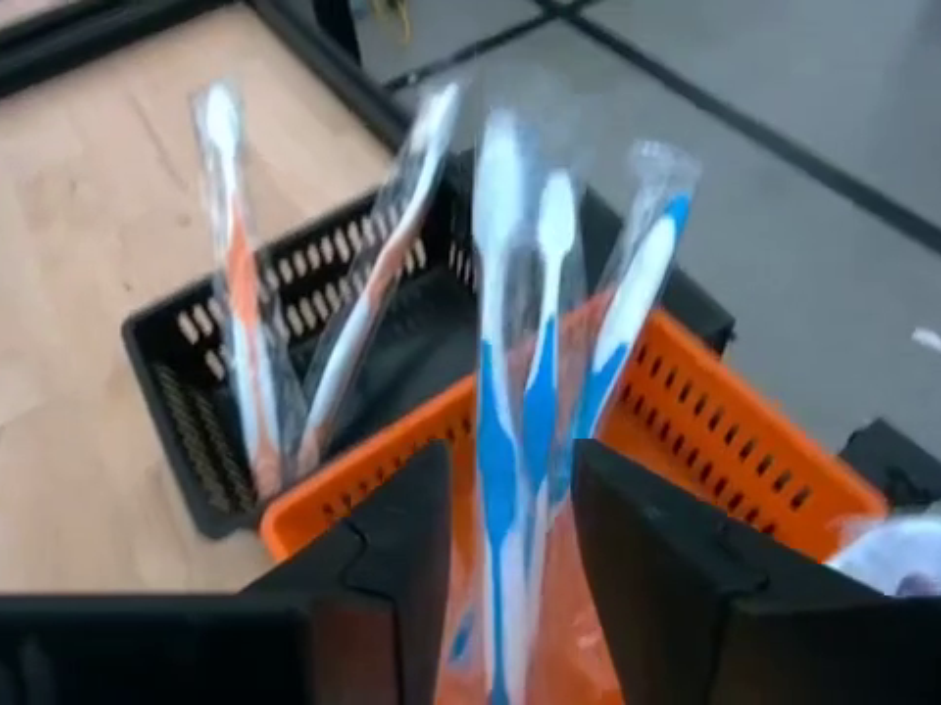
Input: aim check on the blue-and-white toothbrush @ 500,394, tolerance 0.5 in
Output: no
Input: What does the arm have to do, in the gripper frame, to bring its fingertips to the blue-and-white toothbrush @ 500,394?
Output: right by 0.3 in, then down by 1.1 in, then forward by 3.7 in
